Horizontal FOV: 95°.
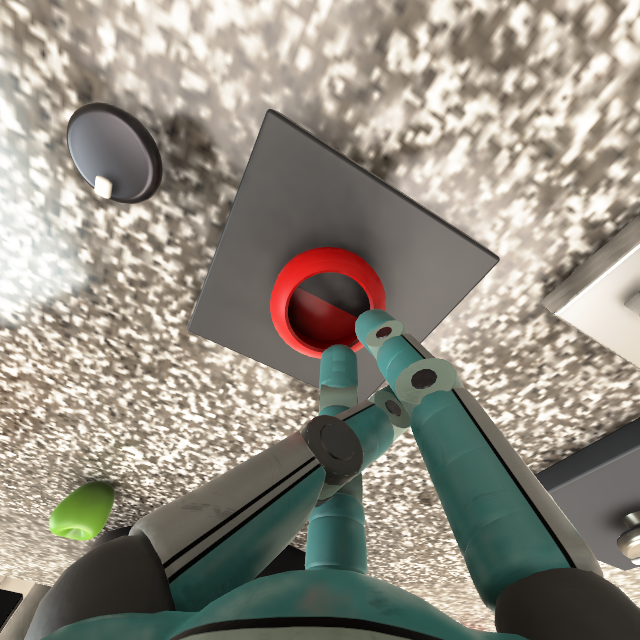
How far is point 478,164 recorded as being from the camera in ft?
0.462

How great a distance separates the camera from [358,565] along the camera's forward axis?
86mm

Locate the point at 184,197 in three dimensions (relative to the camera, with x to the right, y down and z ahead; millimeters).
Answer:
(-73, -66, 157)

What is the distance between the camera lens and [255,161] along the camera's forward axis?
130 mm

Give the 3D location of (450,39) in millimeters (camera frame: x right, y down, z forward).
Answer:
(53, -113, 118)

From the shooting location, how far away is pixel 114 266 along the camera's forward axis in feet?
0.595

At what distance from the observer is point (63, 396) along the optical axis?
0.823 ft

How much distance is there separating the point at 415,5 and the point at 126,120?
120 mm

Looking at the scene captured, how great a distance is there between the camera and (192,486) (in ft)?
1.046

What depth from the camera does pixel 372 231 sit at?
0.143 metres

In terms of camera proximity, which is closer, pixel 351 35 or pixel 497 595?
pixel 497 595

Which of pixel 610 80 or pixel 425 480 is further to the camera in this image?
pixel 425 480

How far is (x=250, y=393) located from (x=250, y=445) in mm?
70

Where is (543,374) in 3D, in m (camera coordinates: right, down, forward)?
(0.159, 0.039, 0.207)

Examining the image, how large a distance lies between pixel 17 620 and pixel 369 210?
2001 mm

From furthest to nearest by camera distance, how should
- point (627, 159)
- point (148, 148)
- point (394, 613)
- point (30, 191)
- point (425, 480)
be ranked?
1. point (425, 480)
2. point (30, 191)
3. point (627, 159)
4. point (148, 148)
5. point (394, 613)

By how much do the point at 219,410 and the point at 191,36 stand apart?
23.5cm

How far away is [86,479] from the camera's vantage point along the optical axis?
12.77 inches

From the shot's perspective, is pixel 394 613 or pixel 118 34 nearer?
pixel 394 613

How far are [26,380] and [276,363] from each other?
222mm

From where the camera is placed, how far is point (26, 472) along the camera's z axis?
32.4cm

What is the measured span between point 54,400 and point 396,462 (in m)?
0.310

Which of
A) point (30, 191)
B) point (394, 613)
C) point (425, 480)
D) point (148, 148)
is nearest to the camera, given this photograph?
point (394, 613)
